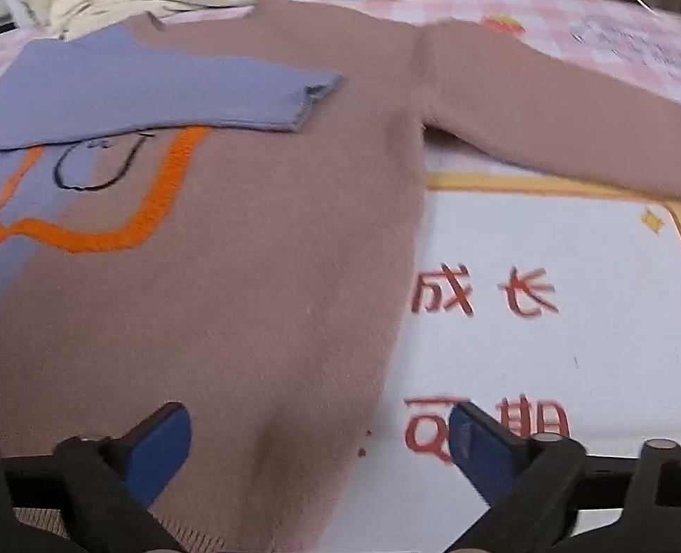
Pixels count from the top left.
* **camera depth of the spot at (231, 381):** 185 millimetres
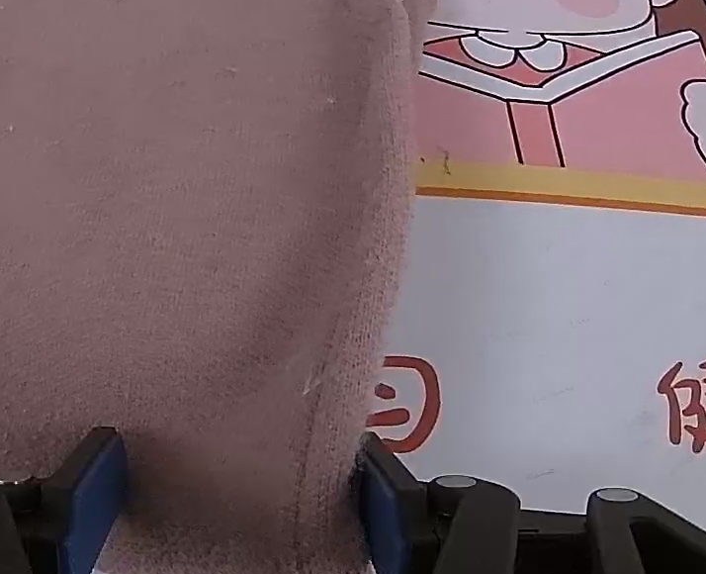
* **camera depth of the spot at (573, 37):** 249 millimetres
